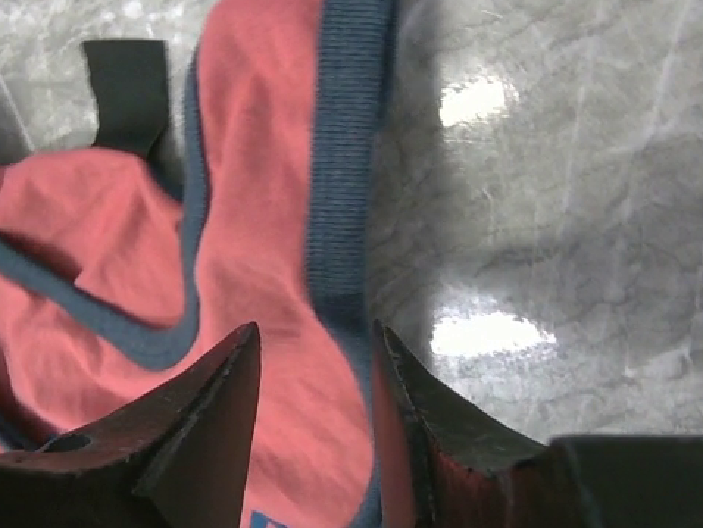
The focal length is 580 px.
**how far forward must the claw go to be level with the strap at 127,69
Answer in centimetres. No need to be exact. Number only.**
11

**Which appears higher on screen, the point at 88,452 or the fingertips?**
the fingertips

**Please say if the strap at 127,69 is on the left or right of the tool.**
left

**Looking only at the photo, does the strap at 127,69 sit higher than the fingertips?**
yes

